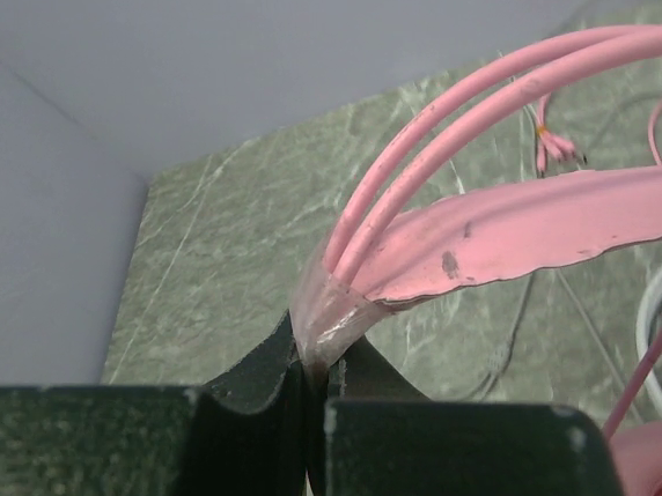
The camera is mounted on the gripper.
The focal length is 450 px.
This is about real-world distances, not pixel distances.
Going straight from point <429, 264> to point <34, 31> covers 62.1 centimeters.
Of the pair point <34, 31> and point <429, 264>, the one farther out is point <34, 31>.
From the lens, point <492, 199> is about 10.5 centimeters away.
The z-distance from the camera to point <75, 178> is 62.6 centimeters.
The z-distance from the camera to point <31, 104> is 59.4 centimeters.
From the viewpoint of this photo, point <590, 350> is 34.2 centimeters away.
